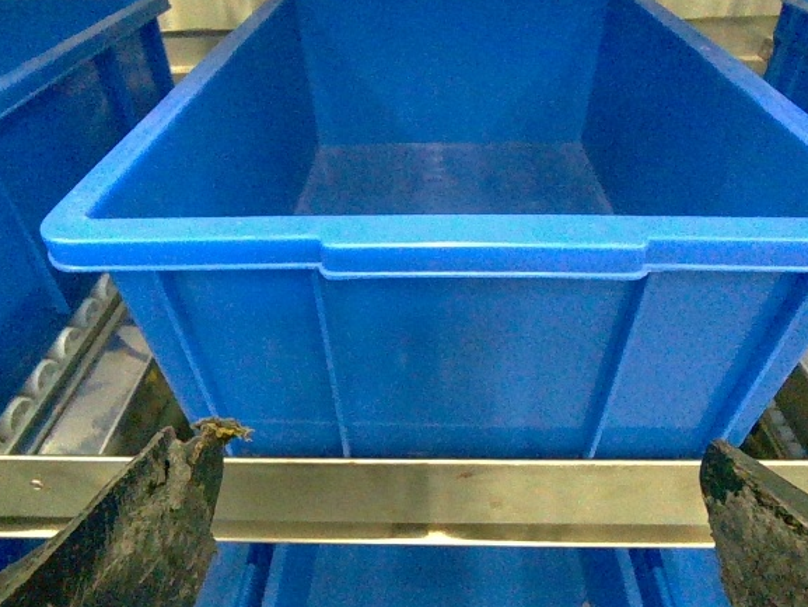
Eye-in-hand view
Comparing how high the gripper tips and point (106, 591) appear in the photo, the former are higher.
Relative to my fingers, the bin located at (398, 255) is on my left.
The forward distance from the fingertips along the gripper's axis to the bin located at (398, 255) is 11.0 cm.
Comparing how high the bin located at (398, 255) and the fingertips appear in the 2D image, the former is higher.
